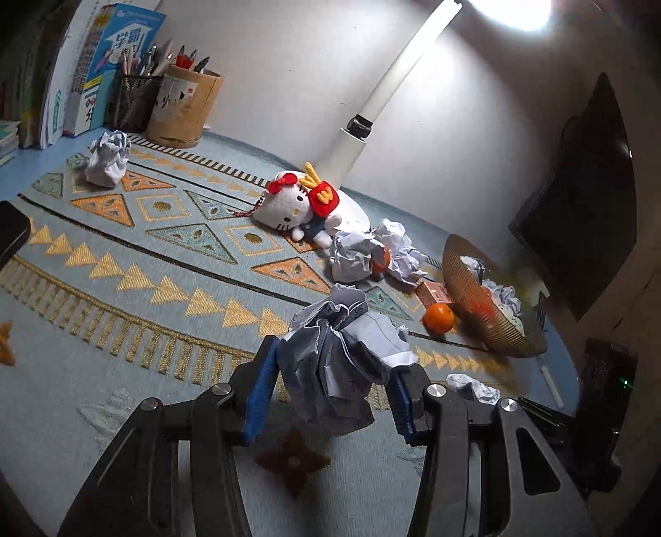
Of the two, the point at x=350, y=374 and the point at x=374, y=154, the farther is the point at x=374, y=154.
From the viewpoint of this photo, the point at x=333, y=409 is 4 in away.
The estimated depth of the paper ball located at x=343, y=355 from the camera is 4 in.
